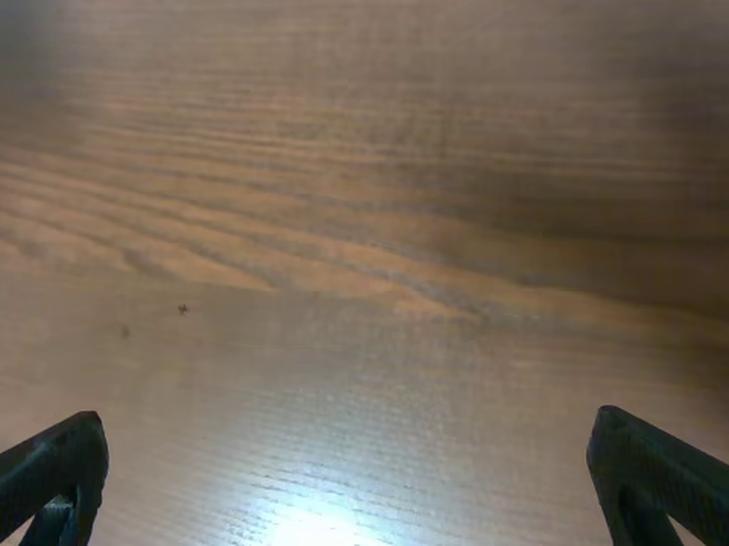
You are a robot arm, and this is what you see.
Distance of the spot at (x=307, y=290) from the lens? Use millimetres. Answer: The camera is 261 millimetres from the spot at (x=307, y=290).
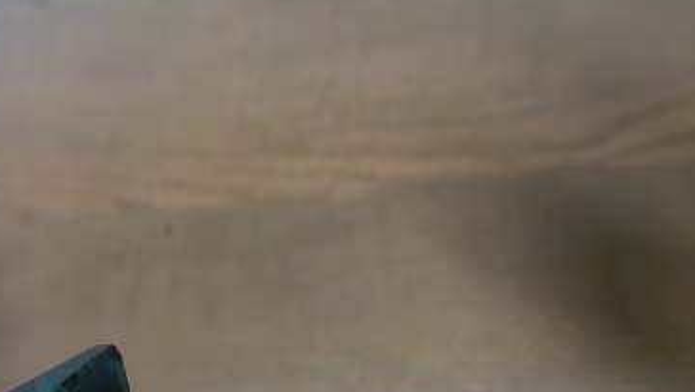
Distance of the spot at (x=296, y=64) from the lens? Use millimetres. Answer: The camera is 490 millimetres from the spot at (x=296, y=64).
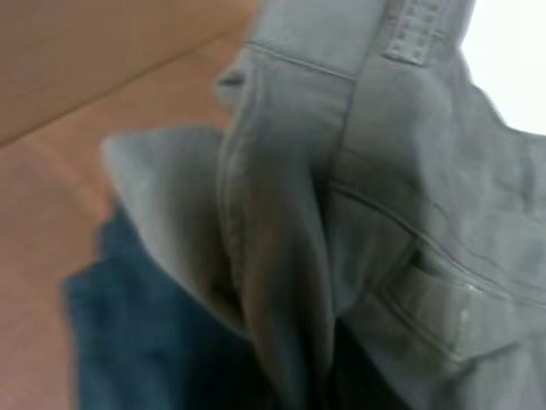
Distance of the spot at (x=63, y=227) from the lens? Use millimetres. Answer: The camera is 332 millimetres from the spot at (x=63, y=227).
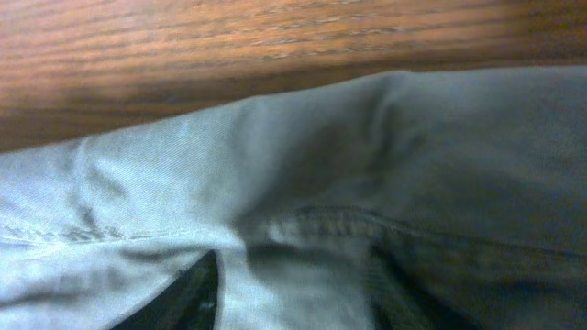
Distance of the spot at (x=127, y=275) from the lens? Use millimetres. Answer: The camera is 134 millimetres from the spot at (x=127, y=275).
